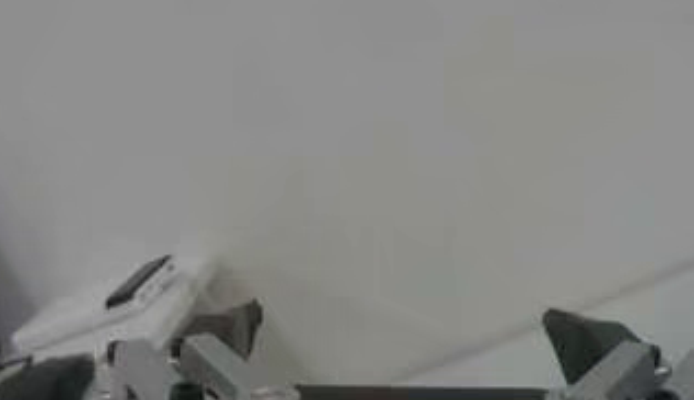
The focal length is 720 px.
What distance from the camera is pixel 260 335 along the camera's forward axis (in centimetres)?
77.7

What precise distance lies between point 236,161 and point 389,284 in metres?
0.20

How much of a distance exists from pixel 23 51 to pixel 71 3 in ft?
0.24

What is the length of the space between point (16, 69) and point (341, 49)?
1.104ft

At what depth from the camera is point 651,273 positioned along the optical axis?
684 millimetres

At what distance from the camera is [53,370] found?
53.9cm

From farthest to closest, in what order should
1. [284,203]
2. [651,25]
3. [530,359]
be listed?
[284,203]
[530,359]
[651,25]

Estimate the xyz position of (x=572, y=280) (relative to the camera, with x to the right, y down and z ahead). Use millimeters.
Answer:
(219, 77, 700)

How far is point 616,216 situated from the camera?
0.68 m

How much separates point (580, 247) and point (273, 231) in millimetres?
303

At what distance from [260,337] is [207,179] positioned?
177 mm

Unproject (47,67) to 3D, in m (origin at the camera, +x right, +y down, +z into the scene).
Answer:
(-0.302, -0.134, 0.730)

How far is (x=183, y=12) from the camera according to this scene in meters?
0.69

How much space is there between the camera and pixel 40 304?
81.3 cm

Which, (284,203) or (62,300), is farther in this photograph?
(62,300)

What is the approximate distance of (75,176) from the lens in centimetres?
76.1

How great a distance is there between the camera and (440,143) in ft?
2.25

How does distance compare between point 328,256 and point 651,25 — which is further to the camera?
point 328,256

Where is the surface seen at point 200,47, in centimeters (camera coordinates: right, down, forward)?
(-14.1, -14.8, 69.6)

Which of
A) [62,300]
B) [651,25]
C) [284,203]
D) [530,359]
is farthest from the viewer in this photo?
[62,300]

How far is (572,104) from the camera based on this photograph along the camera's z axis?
0.65 metres

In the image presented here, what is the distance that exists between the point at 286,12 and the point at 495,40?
0.20 metres

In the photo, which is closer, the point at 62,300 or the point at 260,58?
the point at 260,58
